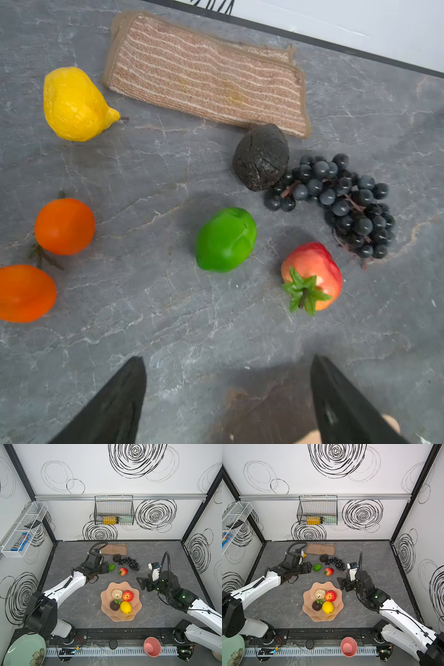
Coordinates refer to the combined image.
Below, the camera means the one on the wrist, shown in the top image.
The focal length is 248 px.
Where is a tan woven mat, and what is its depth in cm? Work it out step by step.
Position in the image: (207, 80)
Endpoints: (109, 50), (305, 96)
Size in the image = sqrt((305 - 109)^2 + (96 - 50)^2) = 201 px
Actual size: about 24.7 cm
Depth = focal length * actual size / size in the image = 248 * 24.7 / 201 = 30.5 cm
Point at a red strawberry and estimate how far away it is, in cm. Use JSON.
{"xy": [314, 269], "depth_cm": 23.3}
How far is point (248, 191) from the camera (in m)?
0.290
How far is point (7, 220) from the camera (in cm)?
21.0
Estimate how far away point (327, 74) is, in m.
0.386
